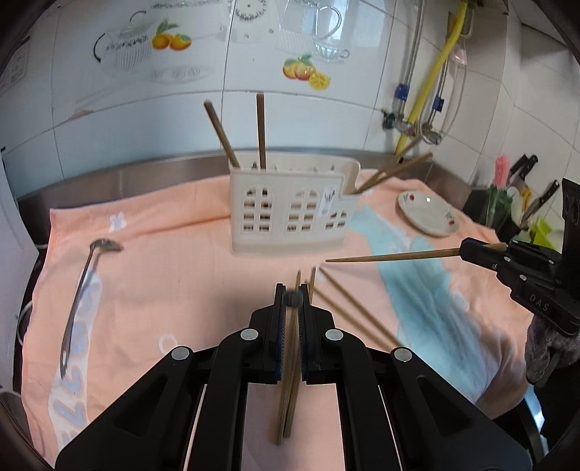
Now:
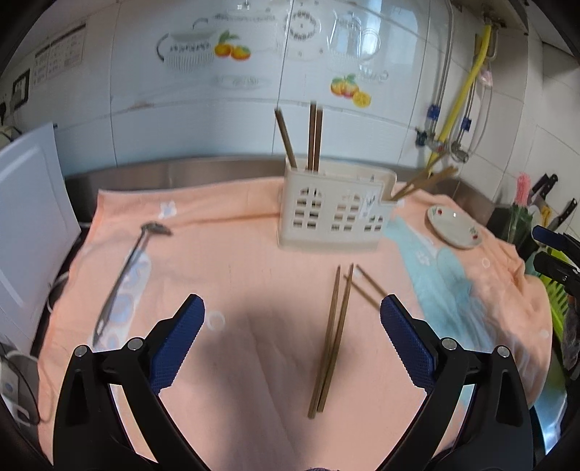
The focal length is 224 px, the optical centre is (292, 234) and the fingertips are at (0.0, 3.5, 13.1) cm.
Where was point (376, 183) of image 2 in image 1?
[335, 176]
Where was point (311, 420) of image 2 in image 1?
[279, 447]
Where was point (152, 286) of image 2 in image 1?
[102, 310]
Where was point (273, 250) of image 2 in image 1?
[225, 258]
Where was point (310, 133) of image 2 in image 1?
[257, 124]
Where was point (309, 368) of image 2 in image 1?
[271, 391]
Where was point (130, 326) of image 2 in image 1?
[88, 357]
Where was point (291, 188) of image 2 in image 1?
[237, 190]
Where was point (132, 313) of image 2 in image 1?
[87, 343]
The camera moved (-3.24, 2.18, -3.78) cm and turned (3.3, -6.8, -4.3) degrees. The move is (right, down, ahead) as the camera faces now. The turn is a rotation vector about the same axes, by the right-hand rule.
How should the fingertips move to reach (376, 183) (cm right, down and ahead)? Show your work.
In image 1: (335, 176)
Lens distortion: too large to triangulate
Depth by eye ≈ 31.1 cm
Right of the camera ≈ 12.5 cm
Down from the camera ≈ -7.5 cm
From the fingertips = (right, down, depth) - fingertips = (12.5, -7.5, 31.1) - (0.0, 3.5, 13.1) = (12.5, -11.0, 18.0) cm
Between the fingers? no
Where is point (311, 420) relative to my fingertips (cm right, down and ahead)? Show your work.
In image 1: (279, 447)
Lens distortion: too large to triangulate
Depth by eye ≈ 17.0 cm
Right of the camera ≈ 2.0 cm
Down from the camera ≈ 19.1 cm
From the fingertips = (right, down, depth) - fingertips = (2.0, 19.1, 17.0) - (0.0, 3.5, 13.1) = (2.0, 15.6, 3.9) cm
Between the fingers? no
